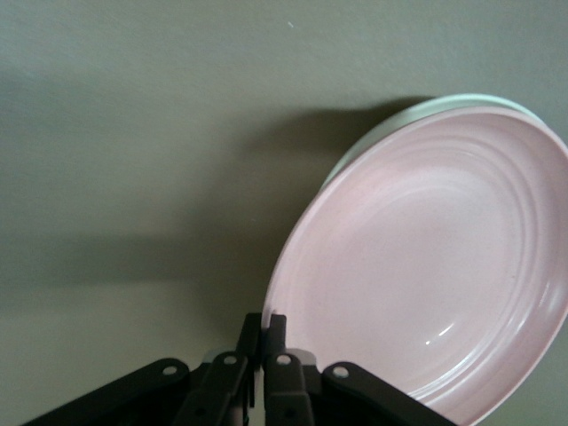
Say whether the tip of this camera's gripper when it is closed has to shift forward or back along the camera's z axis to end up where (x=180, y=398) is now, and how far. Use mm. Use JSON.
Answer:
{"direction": "back", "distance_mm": 57}

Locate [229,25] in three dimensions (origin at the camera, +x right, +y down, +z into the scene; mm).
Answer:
(-32, -106, 189)

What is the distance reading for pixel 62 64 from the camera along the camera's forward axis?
18.2 cm

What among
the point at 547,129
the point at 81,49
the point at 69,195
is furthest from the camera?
the point at 69,195

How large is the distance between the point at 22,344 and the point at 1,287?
4.6 cm

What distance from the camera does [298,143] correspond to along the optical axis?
0.716 feet

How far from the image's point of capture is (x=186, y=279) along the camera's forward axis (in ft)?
0.781

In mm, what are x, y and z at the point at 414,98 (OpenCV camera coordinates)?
(82, -77, 222)

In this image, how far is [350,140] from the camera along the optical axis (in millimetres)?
223

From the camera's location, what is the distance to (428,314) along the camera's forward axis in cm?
20.3

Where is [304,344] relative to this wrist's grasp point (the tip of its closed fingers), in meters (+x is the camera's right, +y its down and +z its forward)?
(0.020, 0.004, 0.015)

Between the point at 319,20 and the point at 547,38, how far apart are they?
15.3 centimetres

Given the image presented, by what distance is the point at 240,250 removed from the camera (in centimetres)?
23.7

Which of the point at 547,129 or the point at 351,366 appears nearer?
the point at 351,366

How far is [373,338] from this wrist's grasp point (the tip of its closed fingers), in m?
0.068

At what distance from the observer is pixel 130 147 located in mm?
202

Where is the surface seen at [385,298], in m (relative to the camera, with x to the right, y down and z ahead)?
(0.055, 0.046, 0.192)

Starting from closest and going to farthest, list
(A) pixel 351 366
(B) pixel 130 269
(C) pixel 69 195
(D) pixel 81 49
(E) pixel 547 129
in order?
(A) pixel 351 366
(E) pixel 547 129
(D) pixel 81 49
(C) pixel 69 195
(B) pixel 130 269

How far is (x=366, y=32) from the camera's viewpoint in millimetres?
203

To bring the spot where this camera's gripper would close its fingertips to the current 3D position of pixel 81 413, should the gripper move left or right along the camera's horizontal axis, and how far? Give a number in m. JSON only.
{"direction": "left", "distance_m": 0.044}

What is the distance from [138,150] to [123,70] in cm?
4.4

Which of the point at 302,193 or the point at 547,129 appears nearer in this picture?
the point at 547,129

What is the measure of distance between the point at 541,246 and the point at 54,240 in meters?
0.293

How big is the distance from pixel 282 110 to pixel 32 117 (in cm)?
14.0

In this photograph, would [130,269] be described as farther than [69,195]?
Yes

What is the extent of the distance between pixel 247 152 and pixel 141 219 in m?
0.080

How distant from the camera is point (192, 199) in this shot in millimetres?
220
